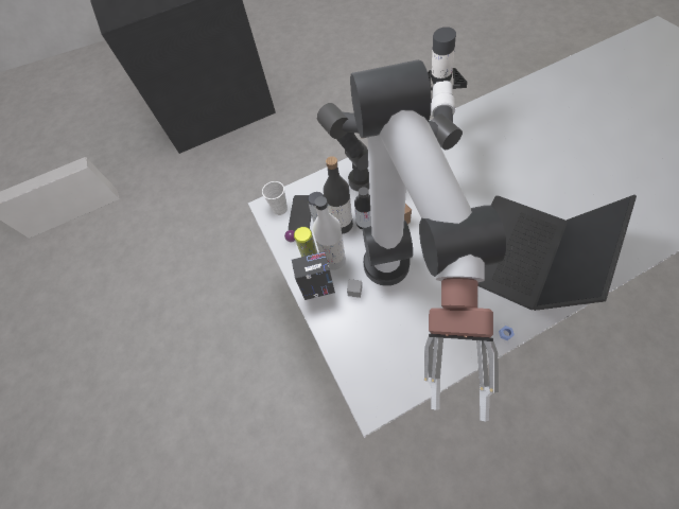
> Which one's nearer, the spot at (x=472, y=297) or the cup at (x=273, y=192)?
the spot at (x=472, y=297)
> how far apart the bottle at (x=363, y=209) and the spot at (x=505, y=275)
455 millimetres
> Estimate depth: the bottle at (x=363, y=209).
1114 millimetres
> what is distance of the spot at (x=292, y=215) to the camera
1258 millimetres
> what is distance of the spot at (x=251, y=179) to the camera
2425 millimetres
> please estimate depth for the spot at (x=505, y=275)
1080 millimetres
